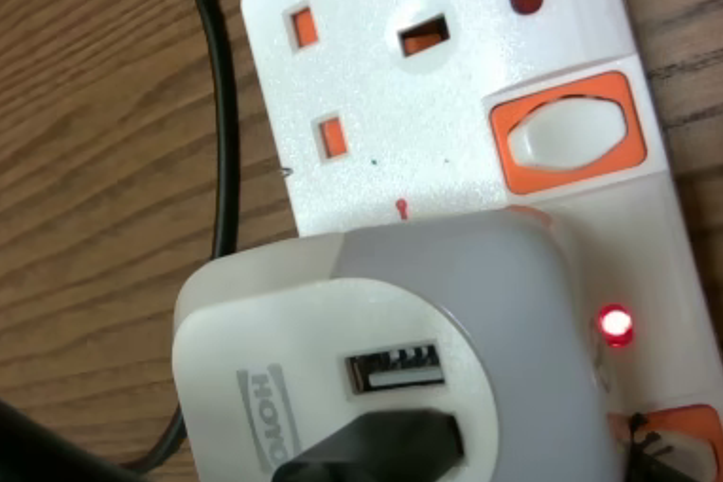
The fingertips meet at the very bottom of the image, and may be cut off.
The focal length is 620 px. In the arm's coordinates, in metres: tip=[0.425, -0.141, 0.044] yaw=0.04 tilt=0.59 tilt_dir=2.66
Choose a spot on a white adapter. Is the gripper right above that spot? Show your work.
White adapter: pixel (343, 326)
Where the gripper would land: (291, 472)
Offset right in the picture: about 0.010 m
Offset up in the picture: about 0.026 m
Picture right, in the arm's axes = (cos(yaw), sin(yaw)) = (cos(0.04), sin(0.04)) = (0.999, 0.040)
Picture up, in the arm's axes = (-sin(yaw), cos(yaw)) = (-0.040, 0.999)
Move = offset right * picture right + offset up * picture up = 0.010 * (0.999, 0.040) + 0.026 * (-0.040, 0.999) = (0.009, 0.026) m
Goal = tip + move = (0.425, -0.141) + (0.009, 0.026) = (0.434, -0.115) m
Length of the move = sqrt(0.009^2 + 0.026^2) = 0.028 m
Lined up (within 0.02 m)? 0.028 >= 0.02, so no
